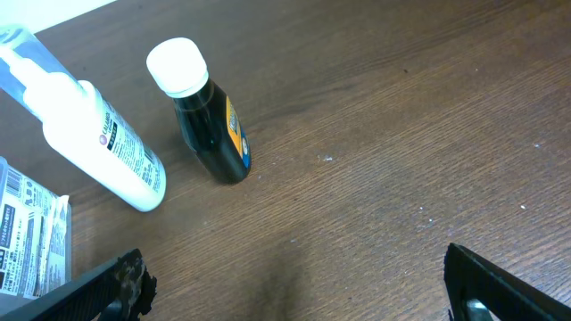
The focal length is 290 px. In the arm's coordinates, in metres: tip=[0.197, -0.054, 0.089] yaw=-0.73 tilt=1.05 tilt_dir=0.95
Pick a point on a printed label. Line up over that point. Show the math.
Printed label: pixel (119, 138)
Going straight down, the gripper lands at: (312, 309)
Offset right in the image: about -0.116 m
Offset up in the image: about 0.094 m
Image right, in the arm's axes = (cos(yaw), sin(yaw)) = (cos(-0.73), sin(-0.73)) = (0.745, -0.667)
Image up, in the arm's axes = (-sin(yaw), cos(yaw)) = (0.667, 0.745)
Move = offset right * image right + offset up * image up = -0.116 * (0.745, -0.667) + 0.094 * (0.667, 0.745) = (-0.024, 0.147) m
Goal = tip + move = (0.197, -0.054) + (-0.024, 0.147) = (0.173, 0.093) m
Distance to move = sqrt((-0.024)^2 + 0.147^2) = 0.149 m
Lined up to begin with (within 0.02 m)? 0.149 >= 0.02, so no
